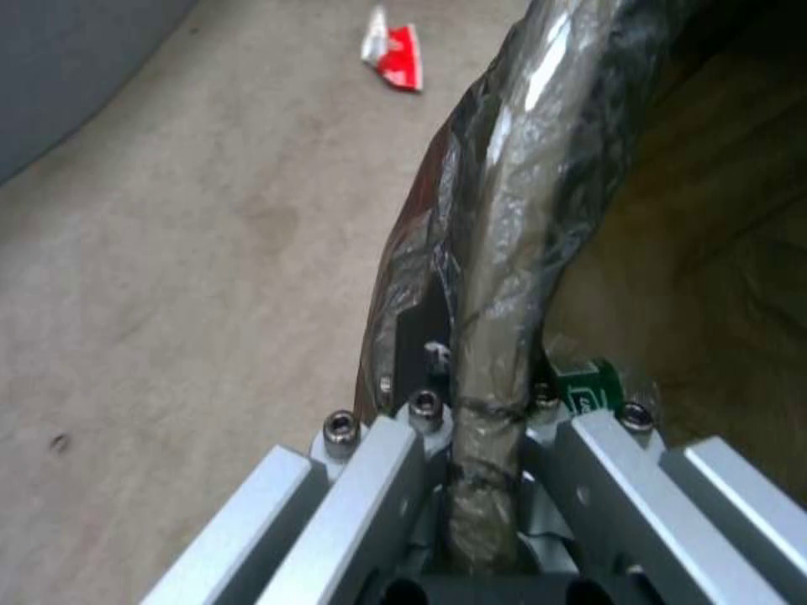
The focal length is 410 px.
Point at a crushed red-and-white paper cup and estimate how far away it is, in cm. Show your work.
Pixel: (391, 51)
Edge pixels: (365, 33), (421, 67)
Size in the image = sqrt((421 - 365)^2 + (67 - 33)^2) = 66 px
Actual size ≈ 11.4 cm
Distance from the camera = focal length * actual size / size in the image = 410 * 11.4 / 66 = 70.8 cm
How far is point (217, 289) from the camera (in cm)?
48.6
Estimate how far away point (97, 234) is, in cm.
50.3
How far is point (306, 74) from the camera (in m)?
0.707
